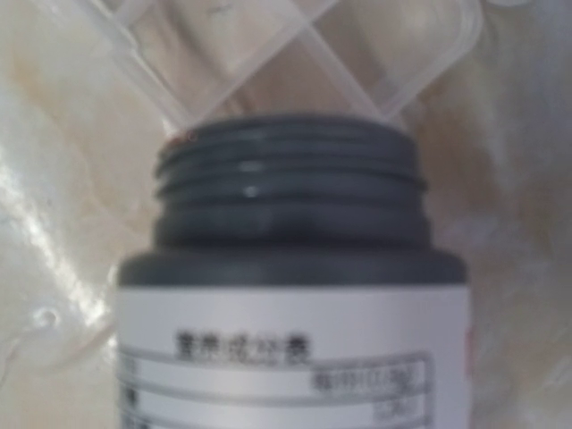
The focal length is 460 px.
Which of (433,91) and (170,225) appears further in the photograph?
(433,91)

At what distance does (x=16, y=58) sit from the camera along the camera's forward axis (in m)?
0.093

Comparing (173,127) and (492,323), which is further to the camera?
(492,323)

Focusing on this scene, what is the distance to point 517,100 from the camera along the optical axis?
113 millimetres

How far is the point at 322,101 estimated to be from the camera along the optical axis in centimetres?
10.7

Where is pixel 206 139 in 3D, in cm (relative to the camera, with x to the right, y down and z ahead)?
(-1.1, -1.1, 6.3)

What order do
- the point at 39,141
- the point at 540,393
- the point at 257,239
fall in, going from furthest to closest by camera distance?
the point at 540,393 > the point at 39,141 > the point at 257,239

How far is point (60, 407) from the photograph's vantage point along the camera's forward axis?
0.127 meters

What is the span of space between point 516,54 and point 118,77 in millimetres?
100

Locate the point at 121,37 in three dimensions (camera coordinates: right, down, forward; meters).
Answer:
(-0.036, -0.040, 0.096)

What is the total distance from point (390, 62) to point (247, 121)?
0.059 meters

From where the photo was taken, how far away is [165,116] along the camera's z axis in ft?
0.338

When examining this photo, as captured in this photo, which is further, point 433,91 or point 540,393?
point 540,393

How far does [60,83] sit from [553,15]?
127 mm

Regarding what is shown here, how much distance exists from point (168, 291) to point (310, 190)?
22mm

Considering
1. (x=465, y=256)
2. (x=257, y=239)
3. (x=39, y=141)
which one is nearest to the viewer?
(x=257, y=239)

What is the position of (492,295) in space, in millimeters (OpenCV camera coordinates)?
(66, 25, 134)

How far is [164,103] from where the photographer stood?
10.2 cm

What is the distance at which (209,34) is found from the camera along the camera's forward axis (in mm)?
98

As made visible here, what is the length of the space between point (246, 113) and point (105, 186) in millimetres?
38

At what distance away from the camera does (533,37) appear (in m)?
0.108

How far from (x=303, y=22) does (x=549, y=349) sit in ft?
0.455

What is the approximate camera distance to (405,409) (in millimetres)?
45
